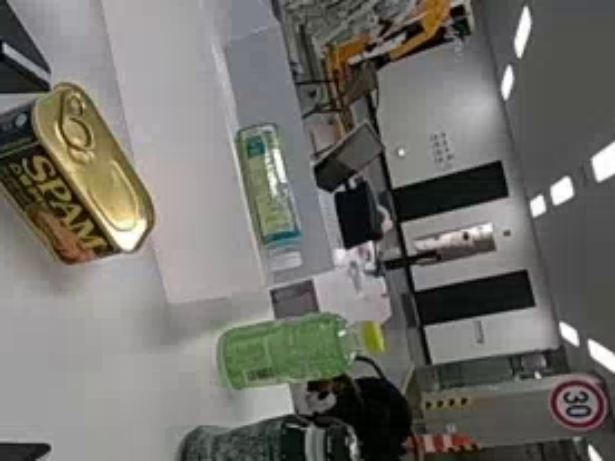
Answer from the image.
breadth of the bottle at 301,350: 5.6 cm
